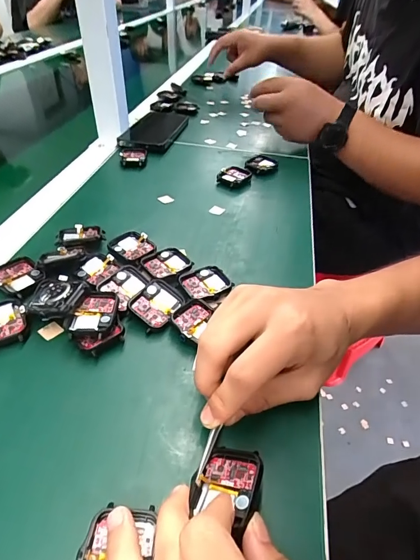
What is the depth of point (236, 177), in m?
0.50
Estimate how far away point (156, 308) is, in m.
0.30
